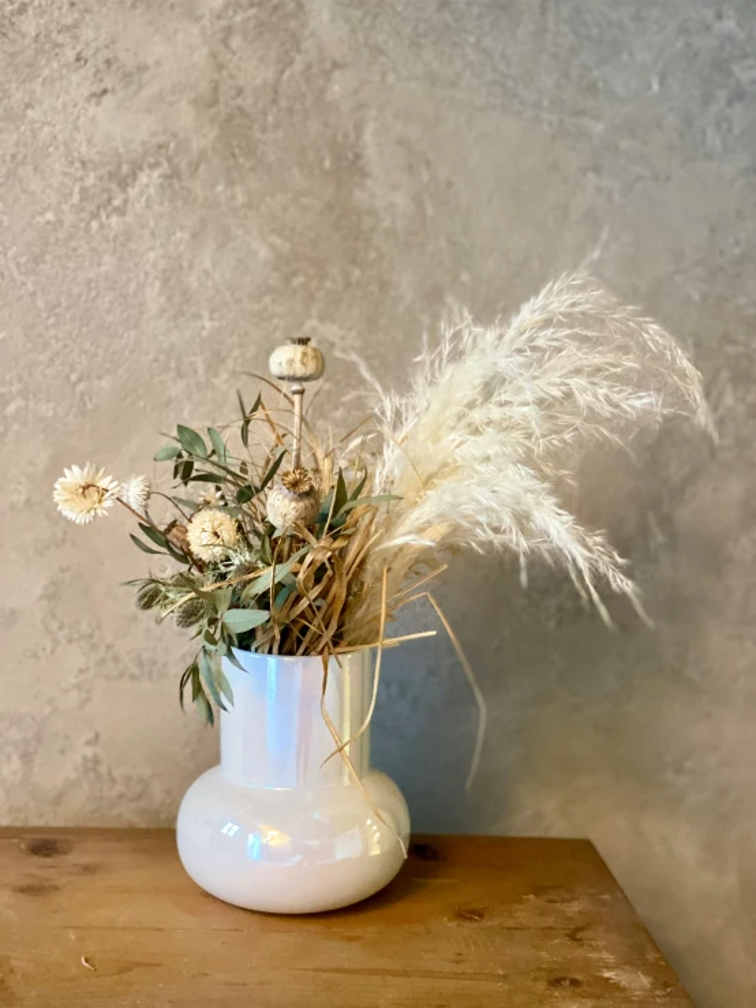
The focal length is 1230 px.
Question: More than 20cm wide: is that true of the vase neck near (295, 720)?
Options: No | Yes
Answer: No

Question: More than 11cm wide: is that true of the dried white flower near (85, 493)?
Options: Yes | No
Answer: No

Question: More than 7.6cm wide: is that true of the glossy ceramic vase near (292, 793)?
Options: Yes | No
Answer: Yes

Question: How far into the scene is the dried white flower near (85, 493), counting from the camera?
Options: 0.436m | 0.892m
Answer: 0.892m

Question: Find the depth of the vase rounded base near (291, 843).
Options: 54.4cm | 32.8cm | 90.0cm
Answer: 90.0cm

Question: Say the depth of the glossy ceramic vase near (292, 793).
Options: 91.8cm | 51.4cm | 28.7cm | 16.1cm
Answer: 91.8cm

